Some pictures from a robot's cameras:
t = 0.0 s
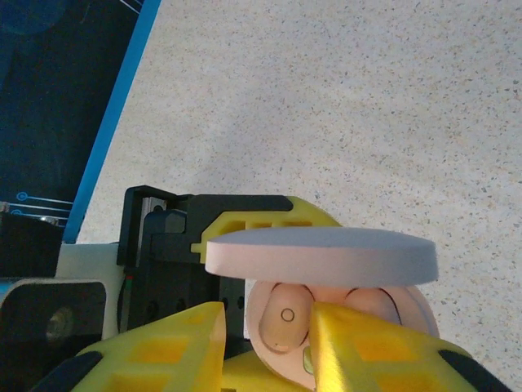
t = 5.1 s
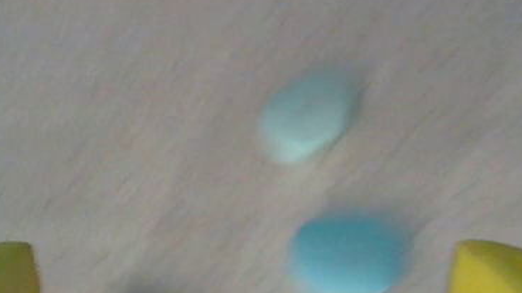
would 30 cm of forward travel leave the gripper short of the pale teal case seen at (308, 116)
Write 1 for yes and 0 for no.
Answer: 0
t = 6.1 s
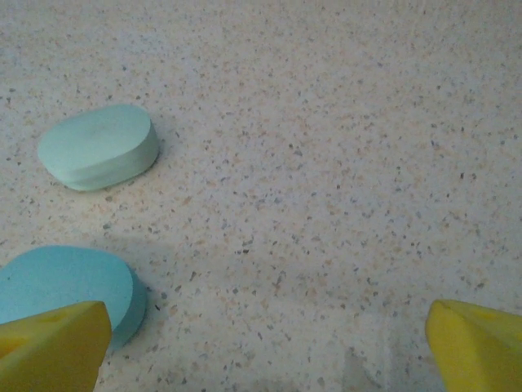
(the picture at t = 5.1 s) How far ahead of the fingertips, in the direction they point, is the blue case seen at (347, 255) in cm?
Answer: 14.4 cm.
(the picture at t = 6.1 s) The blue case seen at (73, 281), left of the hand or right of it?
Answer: Left.
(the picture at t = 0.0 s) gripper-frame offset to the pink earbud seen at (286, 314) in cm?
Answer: Right by 0.6 cm, then up by 0.1 cm, then forward by 0.1 cm.
